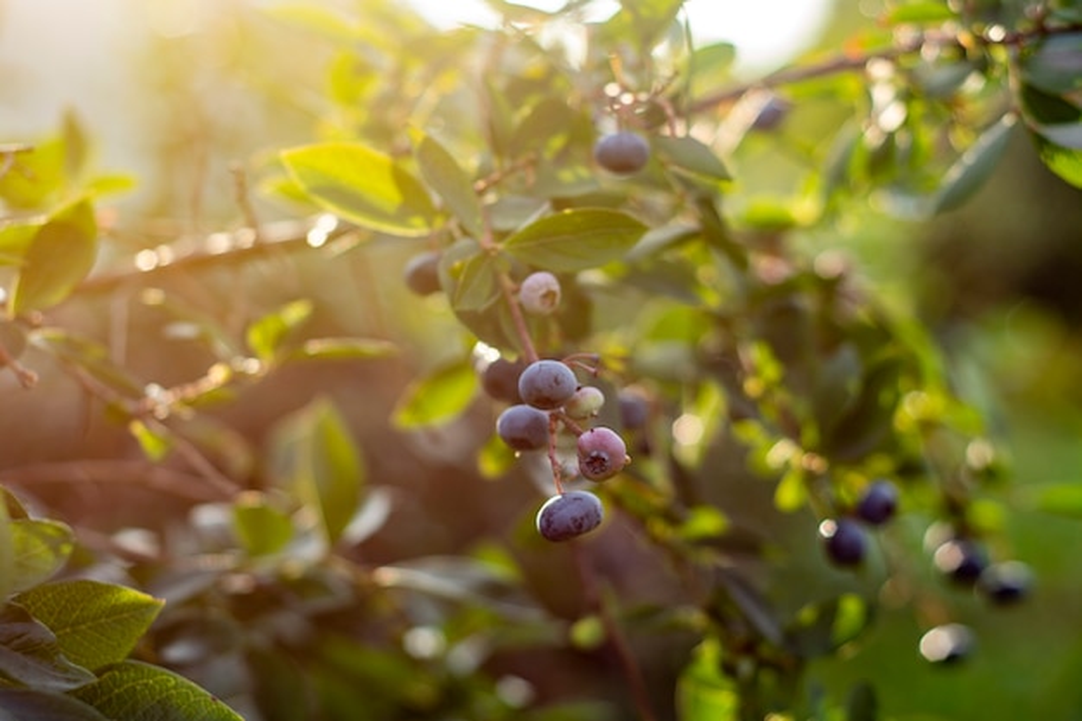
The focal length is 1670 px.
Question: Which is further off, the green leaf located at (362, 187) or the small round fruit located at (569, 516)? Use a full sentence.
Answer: Of the green leaf located at (362, 187) and the small round fruit located at (569, 516), the one farther from the camera is the green leaf.

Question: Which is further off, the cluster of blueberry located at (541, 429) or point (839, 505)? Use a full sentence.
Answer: Of the cluster of blueberry located at (541, 429) and point (839, 505), the one farther from the camera is point (839, 505).

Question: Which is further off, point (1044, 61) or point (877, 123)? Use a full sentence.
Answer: Of point (1044, 61) and point (877, 123), the one farther from the camera is point (877, 123).

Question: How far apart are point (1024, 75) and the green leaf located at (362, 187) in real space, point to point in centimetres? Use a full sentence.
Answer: The distance of point (1024, 75) from the green leaf located at (362, 187) is about 16.6 centimetres.

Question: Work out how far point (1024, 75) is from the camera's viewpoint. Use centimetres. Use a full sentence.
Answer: The estimated depth of point (1024, 75) from the camera is 41.5 centimetres.

